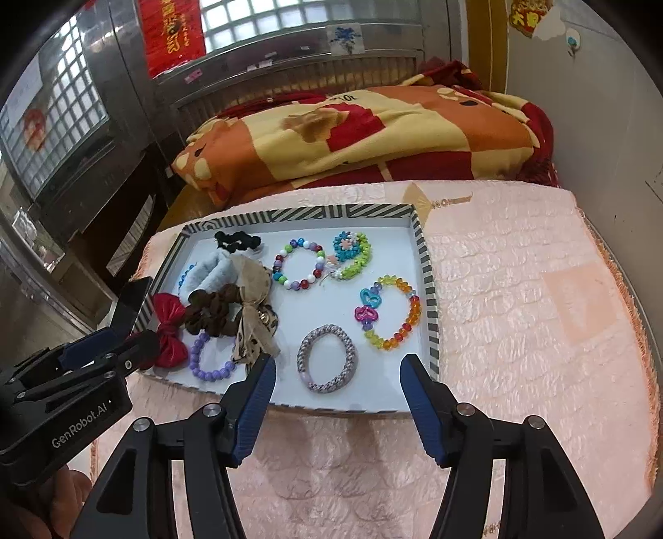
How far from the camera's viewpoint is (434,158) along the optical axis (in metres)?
0.310

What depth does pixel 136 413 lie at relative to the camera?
0.693ft

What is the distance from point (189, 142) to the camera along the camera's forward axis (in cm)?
41.8

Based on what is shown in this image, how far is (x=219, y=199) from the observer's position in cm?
35.4

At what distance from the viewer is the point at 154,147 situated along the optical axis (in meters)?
0.483

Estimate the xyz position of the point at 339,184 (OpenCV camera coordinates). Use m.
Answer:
(0.008, -0.157, 0.344)

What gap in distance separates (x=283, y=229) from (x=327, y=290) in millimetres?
117

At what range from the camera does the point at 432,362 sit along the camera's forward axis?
0.186 meters

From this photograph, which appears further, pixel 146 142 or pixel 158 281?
pixel 146 142

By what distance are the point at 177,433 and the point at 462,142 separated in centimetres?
39.9

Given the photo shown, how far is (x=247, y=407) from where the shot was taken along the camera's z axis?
0.267 ft

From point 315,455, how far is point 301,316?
0.442ft

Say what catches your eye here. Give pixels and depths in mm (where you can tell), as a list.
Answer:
- pink quilted cover (518, 290): 237 mm
- grey braided band (327, 359)

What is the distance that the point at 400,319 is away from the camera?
23.8cm

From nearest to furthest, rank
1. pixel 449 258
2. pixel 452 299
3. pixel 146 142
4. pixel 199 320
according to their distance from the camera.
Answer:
pixel 199 320, pixel 452 299, pixel 449 258, pixel 146 142

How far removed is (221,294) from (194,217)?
274 millimetres

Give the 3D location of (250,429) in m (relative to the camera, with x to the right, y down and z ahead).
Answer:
(-0.030, 0.049, 0.079)

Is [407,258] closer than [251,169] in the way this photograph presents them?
Yes
